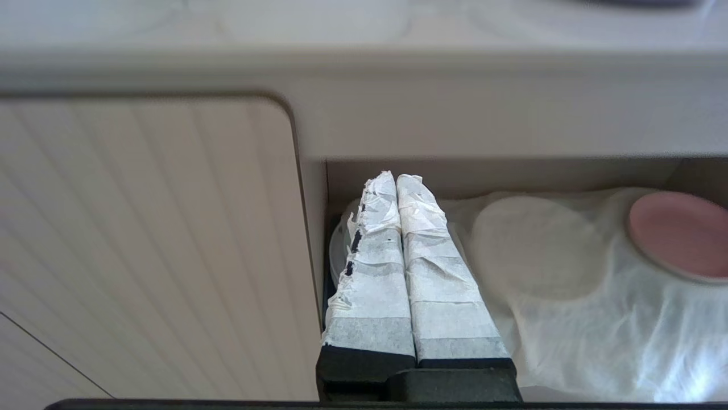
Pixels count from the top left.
(1) Assess if the spot at pixel (454,36) is at a larger distance from the camera than the spot at pixel (618,249).
Solution: No.
(2) Estimate depth: the spot at pixel (654,388). Use inches. Digits only.
Solution: 27.5
(3) Hey, which is nearer the camera, the spot at pixel (220,103) or the spot at pixel (264,180)?
Solution: spot at pixel (220,103)
